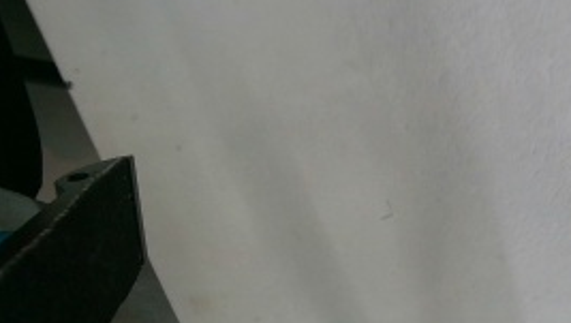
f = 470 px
Q1. How much distance separates the camera from pixel column 264, row 161 in inches? Just the number.
A1. 8.0

Q2. How much distance separates the camera from pixel column 433, row 172 in inches? Just the number.
A2. 8.1

Q3. How much distance separates the camera from pixel column 512, row 165 in inches? Just the number.
A3. 8.1

Q4. How much distance separates the camera from pixel column 413, row 48 in inches? Just the number.
A4. 7.7

Q5. How much distance separates the camera from pixel column 394, row 300 in inches? Just the number.
A5. 8.5

